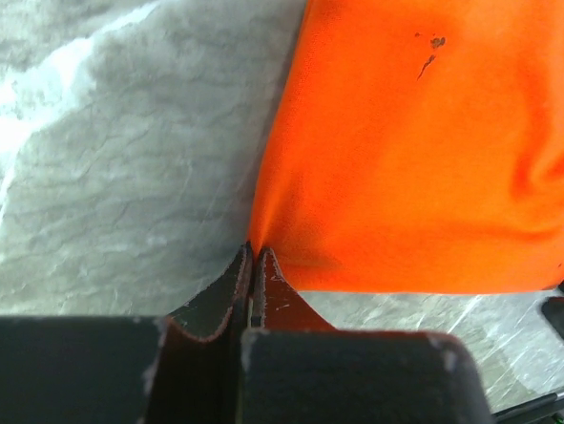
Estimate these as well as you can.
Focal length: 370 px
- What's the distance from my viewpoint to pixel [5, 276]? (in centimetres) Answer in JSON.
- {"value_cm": 11.8}
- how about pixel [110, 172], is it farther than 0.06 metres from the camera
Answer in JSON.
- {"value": true}
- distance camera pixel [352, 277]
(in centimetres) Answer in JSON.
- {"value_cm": 18.0}
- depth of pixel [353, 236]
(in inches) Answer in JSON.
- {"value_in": 6.5}
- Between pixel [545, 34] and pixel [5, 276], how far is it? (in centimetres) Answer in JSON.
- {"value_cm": 21.7}
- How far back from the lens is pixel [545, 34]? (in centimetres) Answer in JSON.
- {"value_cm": 15.0}
